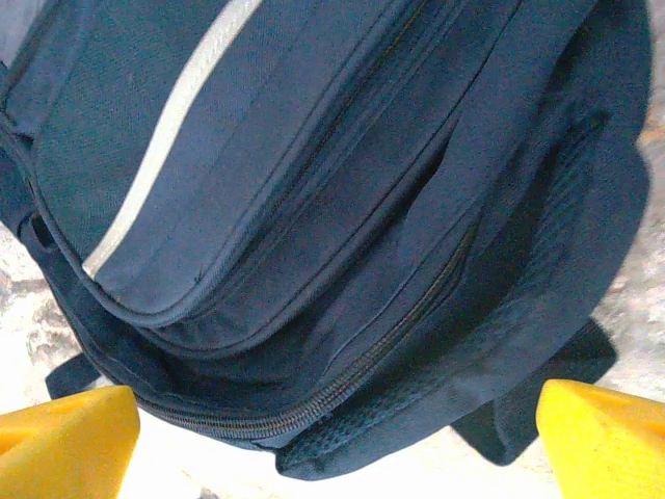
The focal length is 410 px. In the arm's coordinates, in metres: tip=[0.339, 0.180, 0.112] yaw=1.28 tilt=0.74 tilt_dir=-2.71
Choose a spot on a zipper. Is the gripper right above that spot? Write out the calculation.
Zipper: pixel (306, 413)
Going straight down, the gripper lands at: (413, 365)
Gap right in the picture ≈ -0.034 m
Gap up in the picture ≈ -0.018 m
Picture right, in the arm's axes = (cos(yaw), sin(yaw)) = (cos(1.28), sin(1.28)) = (0.287, 0.958)
Picture up, in the arm's axes = (-sin(yaw), cos(yaw)) = (-0.958, 0.287)
Move = gap right × picture right + gap up × picture up = -0.034 × (0.287, 0.958) + (-0.018) × (-0.958, 0.287) = (0.007, -0.038) m
Goal = tip + move = (0.339, 0.180) + (0.007, -0.038) = (0.346, 0.142) m
Length of the move = √(0.007² + (-0.038)²) = 0.039 m
Lined up (within 0.02 m)? 0.039 ≥ 0.02, so no
